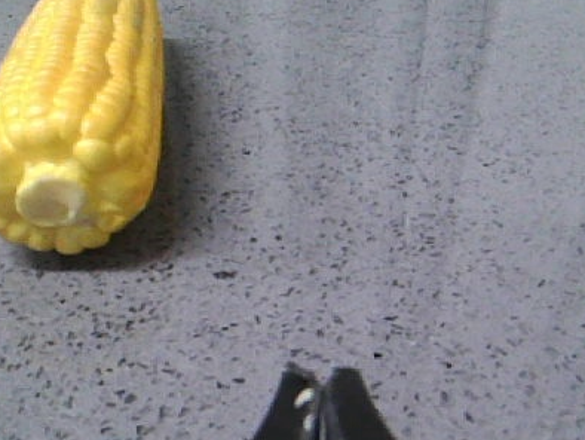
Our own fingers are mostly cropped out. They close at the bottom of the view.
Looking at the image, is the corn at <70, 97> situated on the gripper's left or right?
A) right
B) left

B

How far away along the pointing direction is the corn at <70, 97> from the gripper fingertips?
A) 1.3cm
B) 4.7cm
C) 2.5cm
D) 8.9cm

D

